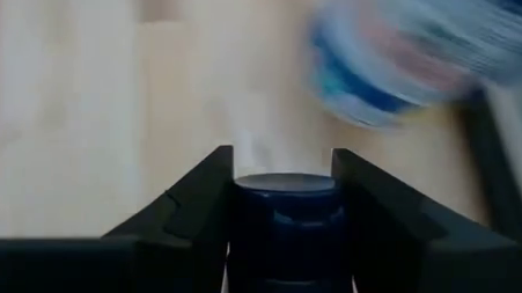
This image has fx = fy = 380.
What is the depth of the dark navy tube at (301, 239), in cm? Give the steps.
Physical size: about 2.7 cm
Endpoints: (229, 239), (348, 239)
Apparent size = 348 - 229 = 119 px
Distance from the camera = focal length * physical size / apparent size = 380 * 2.7 / 119 = 8.6 cm
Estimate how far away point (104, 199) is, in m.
0.237
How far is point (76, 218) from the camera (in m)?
0.232
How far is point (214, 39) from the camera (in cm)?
27.5
